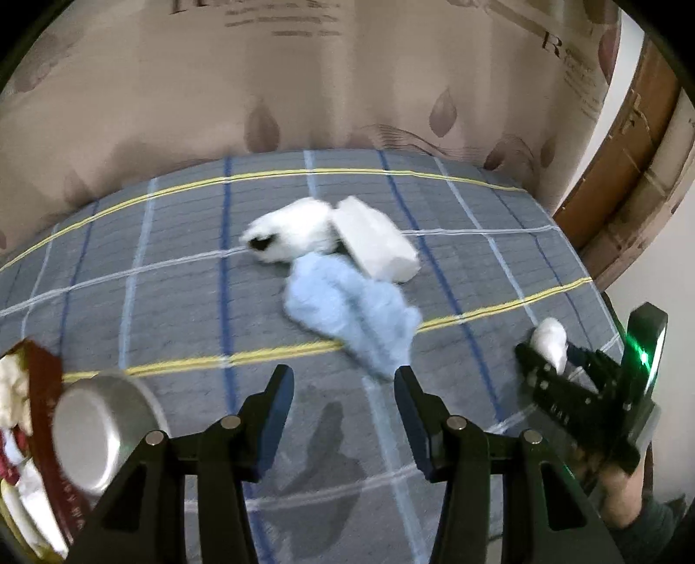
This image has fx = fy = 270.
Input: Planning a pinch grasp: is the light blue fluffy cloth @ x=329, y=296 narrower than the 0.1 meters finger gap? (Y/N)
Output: Y.
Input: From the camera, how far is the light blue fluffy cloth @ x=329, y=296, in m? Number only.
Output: 0.194
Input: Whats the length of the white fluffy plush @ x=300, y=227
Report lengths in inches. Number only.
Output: 2.9
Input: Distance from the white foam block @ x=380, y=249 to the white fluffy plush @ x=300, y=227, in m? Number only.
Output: 0.064
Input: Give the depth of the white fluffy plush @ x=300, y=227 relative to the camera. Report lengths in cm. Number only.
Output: 20.0
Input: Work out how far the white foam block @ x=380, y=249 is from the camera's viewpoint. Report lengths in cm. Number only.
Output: 19.1
